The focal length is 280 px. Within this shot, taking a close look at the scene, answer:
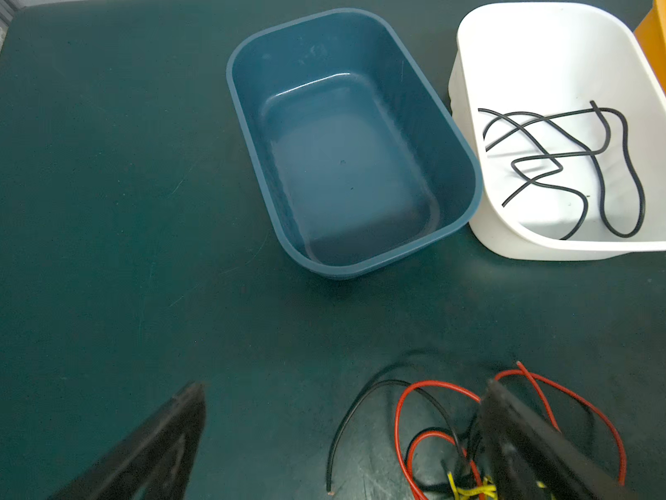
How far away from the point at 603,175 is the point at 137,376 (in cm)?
46.5

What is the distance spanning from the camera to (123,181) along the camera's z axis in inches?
11.87

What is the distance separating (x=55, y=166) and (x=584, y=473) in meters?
0.458

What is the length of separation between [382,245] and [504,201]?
0.385 feet

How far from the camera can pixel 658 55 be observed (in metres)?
0.250

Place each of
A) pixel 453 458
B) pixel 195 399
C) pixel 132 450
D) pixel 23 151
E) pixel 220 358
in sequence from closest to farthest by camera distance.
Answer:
pixel 132 450, pixel 195 399, pixel 453 458, pixel 220 358, pixel 23 151

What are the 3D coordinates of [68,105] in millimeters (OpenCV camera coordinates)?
(-318, -163, 339)

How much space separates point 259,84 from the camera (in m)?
0.296

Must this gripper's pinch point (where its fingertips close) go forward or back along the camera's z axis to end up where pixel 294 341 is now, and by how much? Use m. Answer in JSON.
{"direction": "forward", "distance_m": 0.148}

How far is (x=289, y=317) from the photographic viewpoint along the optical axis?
25.0 cm

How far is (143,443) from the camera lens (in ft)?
0.231

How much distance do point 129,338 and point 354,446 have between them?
20.8cm

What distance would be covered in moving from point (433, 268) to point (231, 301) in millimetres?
187

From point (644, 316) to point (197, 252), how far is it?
0.403 m

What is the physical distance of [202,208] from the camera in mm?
287

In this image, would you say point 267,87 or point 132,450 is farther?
point 267,87

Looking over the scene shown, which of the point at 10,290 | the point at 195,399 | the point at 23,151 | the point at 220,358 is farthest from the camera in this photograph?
the point at 23,151

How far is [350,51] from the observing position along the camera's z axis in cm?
30.3

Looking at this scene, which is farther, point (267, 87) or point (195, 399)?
point (267, 87)

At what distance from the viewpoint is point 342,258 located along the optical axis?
0.260 metres

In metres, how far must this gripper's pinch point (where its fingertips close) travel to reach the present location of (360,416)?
0.150

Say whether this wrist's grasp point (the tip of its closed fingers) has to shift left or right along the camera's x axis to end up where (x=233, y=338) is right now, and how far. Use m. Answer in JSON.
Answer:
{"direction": "left", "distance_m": 0.087}

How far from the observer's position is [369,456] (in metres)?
0.216

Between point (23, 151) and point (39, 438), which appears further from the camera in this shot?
point (23, 151)

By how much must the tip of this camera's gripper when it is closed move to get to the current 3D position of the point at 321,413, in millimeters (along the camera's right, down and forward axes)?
(-11, 73, 130)

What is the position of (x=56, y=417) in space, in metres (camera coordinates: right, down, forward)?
(-0.222, 0.126, 0.235)

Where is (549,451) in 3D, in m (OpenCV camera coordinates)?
(0.051, 0.044, 0.067)
